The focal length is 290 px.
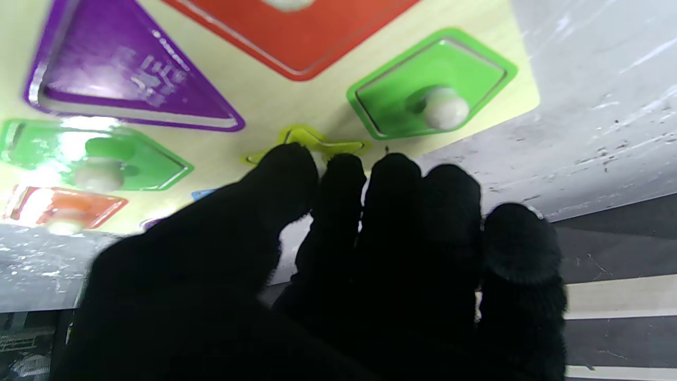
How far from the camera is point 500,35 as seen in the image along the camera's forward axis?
2.82 inches

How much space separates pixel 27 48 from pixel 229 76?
0.134 feet

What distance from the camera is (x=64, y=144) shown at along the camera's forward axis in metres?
0.09

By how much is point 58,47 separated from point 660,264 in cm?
47.9

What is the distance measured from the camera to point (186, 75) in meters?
0.07

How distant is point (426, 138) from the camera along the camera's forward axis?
11.3 cm

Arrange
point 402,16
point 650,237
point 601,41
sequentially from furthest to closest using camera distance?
point 650,237
point 601,41
point 402,16

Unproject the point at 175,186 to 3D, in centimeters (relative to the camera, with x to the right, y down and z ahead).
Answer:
(-7.4, 0.0, 12.8)

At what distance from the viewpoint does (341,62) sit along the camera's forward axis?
0.07m

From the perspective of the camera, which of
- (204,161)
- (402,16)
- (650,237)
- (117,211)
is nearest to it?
(402,16)

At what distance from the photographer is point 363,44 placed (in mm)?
70

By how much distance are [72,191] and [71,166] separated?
1.05 inches

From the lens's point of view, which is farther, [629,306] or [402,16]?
[629,306]

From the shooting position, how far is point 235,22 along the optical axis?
6.1cm

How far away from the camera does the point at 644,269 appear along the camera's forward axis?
30.7cm

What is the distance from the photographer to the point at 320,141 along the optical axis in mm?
107

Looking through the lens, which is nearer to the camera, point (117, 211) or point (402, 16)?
point (402, 16)

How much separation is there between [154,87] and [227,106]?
18mm

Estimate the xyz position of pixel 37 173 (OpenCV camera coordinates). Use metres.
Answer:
(-0.112, -0.005, 0.104)

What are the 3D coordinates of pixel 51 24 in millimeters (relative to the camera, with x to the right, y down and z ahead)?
(-58, -32, 56)

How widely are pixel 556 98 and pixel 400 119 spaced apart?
6.4 cm
